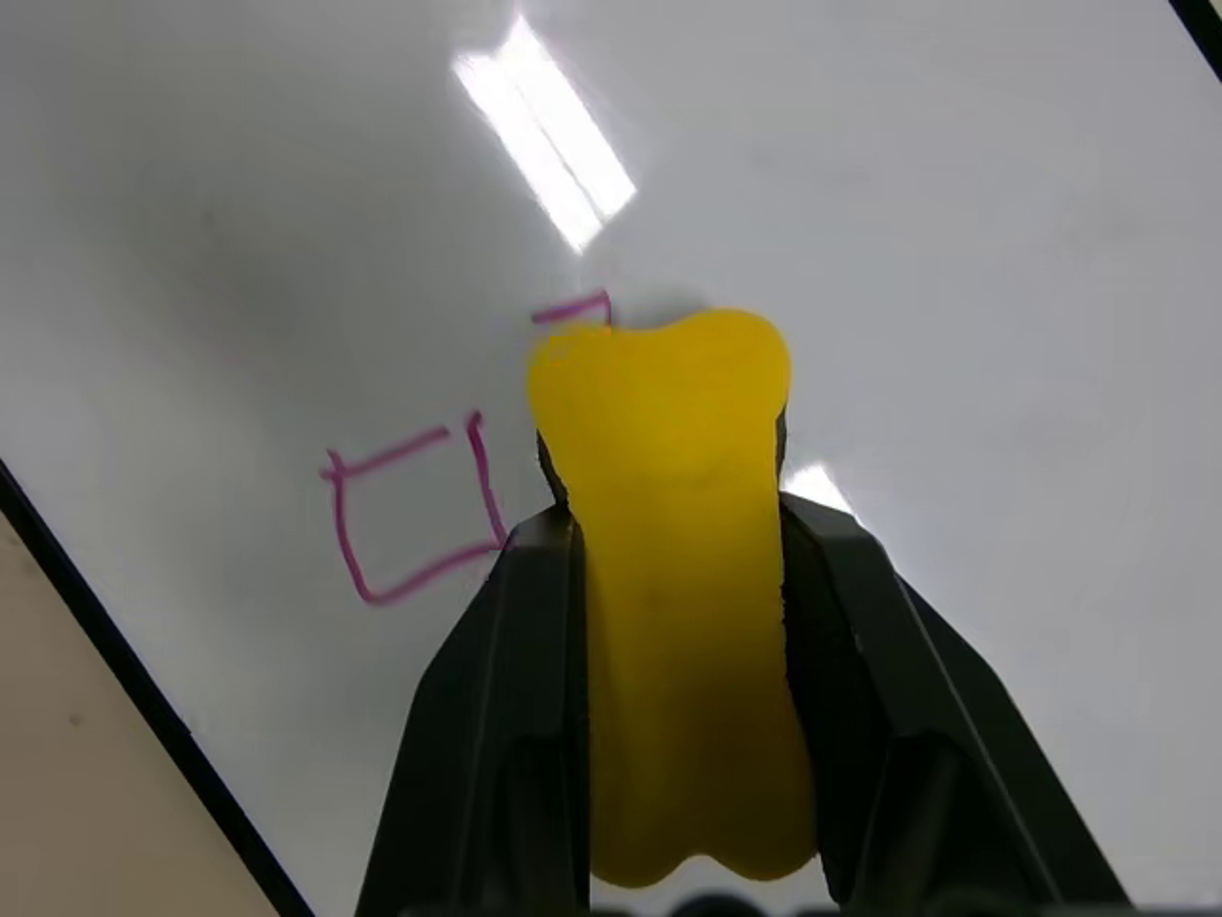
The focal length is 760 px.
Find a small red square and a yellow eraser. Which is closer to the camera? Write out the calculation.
Small red square: pixel (411, 512), depth ≈ 11.7 cm
Yellow eraser: pixel (669, 575), depth ≈ 8.3 cm
Comparison: 8.3 < 11.7
Answer: yellow eraser
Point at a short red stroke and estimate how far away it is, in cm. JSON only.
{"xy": [569, 308], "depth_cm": 11.5}
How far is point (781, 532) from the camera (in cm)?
9.0
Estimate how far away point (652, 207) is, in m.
0.114
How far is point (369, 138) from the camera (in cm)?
11.4
